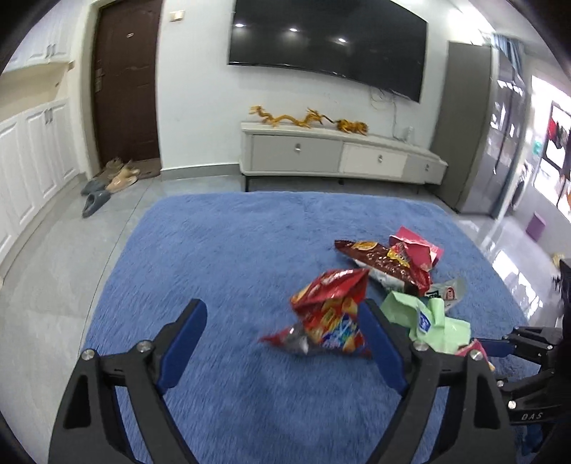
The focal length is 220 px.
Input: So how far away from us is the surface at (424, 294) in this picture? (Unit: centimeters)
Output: About 20.5 centimeters
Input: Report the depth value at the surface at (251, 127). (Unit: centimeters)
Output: About 117.1 centimeters
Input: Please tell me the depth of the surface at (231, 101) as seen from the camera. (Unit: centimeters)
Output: About 120.9 centimeters
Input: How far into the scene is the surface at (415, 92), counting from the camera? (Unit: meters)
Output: About 1.271 meters
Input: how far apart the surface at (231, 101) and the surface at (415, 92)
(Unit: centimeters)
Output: About 148.5 centimeters
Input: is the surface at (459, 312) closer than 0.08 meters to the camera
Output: Nope
